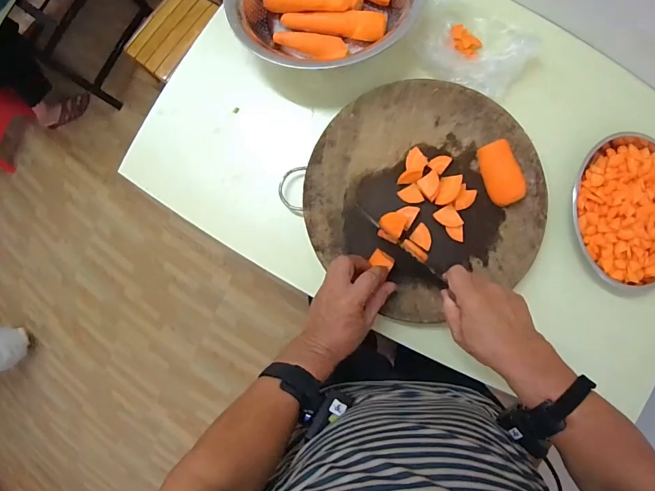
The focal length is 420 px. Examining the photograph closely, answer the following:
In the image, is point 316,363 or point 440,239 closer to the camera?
point 316,363

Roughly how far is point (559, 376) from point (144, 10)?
1.54 m

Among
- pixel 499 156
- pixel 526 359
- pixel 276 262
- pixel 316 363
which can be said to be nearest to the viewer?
pixel 526 359

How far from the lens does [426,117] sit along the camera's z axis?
54.0 centimetres

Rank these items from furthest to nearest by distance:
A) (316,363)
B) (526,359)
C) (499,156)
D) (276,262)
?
(276,262)
(499,156)
(316,363)
(526,359)

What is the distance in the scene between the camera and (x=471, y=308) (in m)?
0.40

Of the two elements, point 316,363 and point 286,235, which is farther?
point 286,235

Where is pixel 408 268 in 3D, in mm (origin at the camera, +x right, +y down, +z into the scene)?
(104, 31, 536)

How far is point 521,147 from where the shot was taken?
20.59 inches

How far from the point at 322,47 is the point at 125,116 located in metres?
1.07

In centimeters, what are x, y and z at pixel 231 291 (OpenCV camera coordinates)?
(-29.6, 14.4, 126.5)

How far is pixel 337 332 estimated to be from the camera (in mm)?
466

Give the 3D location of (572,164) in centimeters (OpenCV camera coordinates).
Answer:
(36.3, -11.4, 54.0)

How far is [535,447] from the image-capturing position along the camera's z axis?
369mm

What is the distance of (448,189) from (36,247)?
1.57m

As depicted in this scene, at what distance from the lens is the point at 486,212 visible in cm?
53.0

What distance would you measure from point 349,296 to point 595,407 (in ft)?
0.95

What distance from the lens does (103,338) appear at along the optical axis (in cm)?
133.2

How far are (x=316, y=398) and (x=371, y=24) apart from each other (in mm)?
501

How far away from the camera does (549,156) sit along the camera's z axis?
54.5cm

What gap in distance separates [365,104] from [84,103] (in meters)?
1.30

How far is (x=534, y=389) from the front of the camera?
13.94 inches
